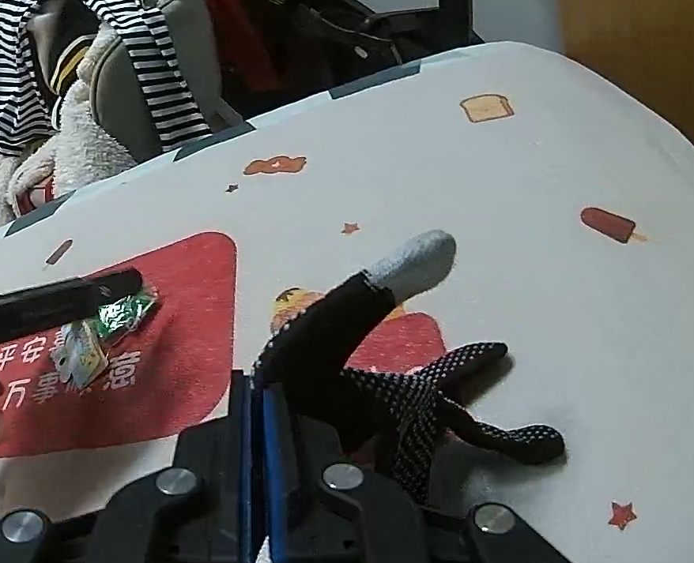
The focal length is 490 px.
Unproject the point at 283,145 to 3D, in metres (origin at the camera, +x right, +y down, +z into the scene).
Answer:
(-0.056, -0.125, 0.432)

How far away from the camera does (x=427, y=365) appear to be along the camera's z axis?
0.782 ft

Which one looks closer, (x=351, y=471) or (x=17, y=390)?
(x=351, y=471)

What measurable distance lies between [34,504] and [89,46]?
70.4cm

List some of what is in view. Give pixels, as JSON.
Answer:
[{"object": "dark dotted glove", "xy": [409, 384]}]

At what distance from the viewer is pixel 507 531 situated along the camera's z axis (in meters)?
0.071

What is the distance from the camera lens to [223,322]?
0.298 m

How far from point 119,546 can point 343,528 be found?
3.6 cm

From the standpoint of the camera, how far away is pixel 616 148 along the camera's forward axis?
30.3 centimetres

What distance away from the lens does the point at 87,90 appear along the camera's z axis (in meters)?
0.598

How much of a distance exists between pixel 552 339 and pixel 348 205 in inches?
6.87

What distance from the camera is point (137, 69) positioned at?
61.7 centimetres

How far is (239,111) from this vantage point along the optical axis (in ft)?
2.937

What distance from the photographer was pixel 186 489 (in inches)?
2.89

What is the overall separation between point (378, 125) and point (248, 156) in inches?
4.90

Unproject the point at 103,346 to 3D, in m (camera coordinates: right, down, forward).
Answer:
(-0.167, 0.047, 0.307)

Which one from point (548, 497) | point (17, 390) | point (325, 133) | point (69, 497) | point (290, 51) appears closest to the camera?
point (548, 497)

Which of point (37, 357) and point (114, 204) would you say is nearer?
point (37, 357)
